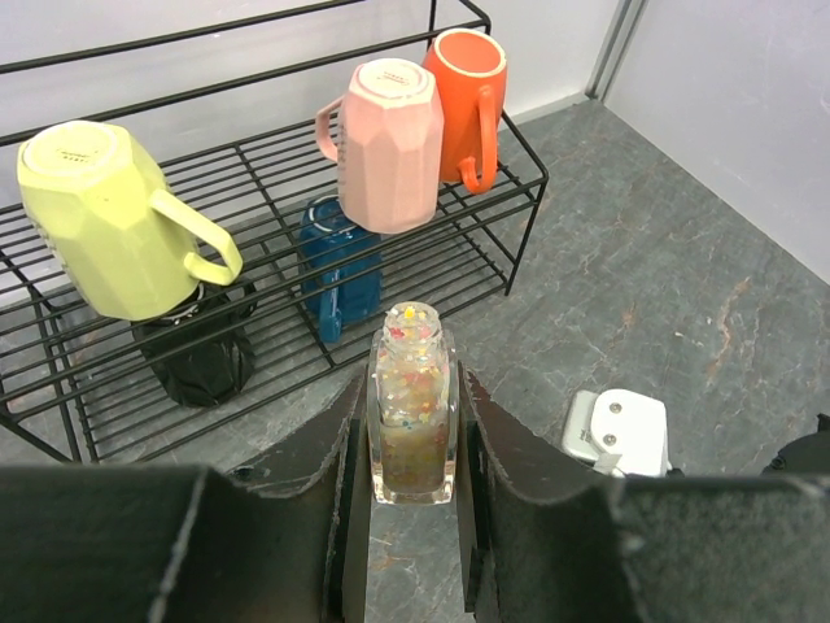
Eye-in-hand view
Operator: Please report the distance between the lens and the small pale polish bottle. Use metres. Number only.
Robot: 0.116
Operator: Check the length of the small pale polish bottle. Use metres. Number only.
Robot: 0.050
Operator: If I drew a straight line from the black mug at x=212, y=370 to the small pale polish bottle at x=413, y=366, how long would it be, in metres? Number only.
Robot: 0.359
